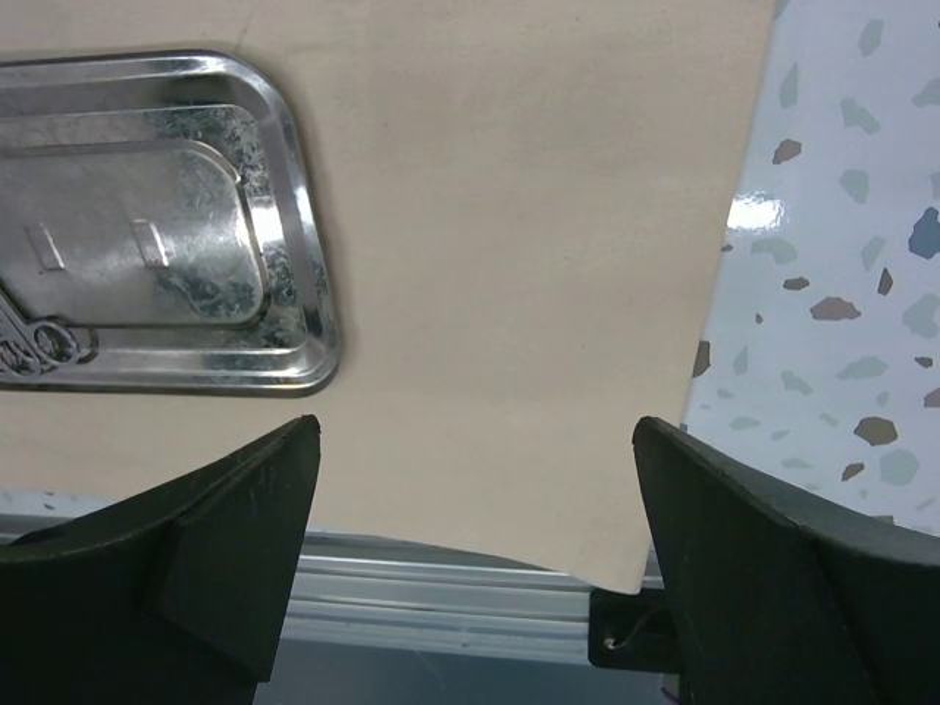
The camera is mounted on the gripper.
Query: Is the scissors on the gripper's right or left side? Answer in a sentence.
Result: For the scissors, it's left.
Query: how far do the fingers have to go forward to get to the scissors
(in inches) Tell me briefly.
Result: 5.0 in ahead.
